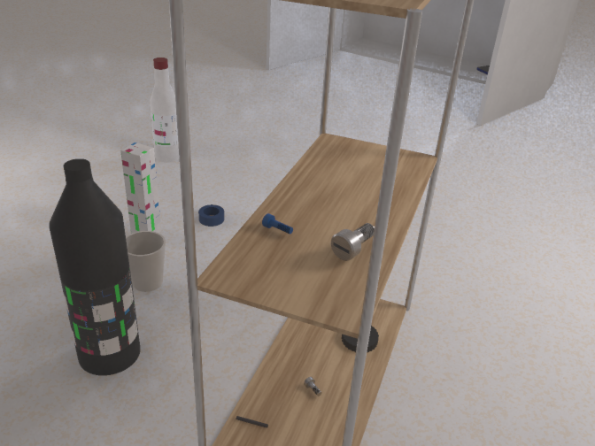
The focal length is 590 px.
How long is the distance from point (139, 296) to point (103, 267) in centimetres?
24.8

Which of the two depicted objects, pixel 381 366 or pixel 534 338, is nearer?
pixel 381 366

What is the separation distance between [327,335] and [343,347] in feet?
0.11

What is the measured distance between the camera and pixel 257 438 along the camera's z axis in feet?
2.45

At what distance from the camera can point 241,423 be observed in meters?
0.77

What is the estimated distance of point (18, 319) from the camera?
0.91 metres

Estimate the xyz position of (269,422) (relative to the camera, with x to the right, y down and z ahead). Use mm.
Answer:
(-36, 261, 769)

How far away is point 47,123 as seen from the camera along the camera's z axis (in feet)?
4.92

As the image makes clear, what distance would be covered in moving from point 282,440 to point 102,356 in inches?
10.71

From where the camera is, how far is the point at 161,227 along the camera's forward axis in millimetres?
1137

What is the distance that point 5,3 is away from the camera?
2442mm

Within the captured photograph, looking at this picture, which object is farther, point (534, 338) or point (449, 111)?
point (534, 338)

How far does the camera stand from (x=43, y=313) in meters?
0.92

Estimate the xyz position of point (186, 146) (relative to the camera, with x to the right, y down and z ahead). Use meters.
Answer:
(-0.090, -0.062, 0.479)

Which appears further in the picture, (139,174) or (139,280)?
(139,174)

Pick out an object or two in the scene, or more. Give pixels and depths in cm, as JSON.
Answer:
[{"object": "bolt", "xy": [272, 222], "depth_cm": 64.2}, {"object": "bottle", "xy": [164, 114], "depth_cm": 129.5}, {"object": "cup", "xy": [149, 264], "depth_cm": 94.1}]

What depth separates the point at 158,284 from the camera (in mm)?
983

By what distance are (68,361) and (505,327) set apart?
0.67 metres
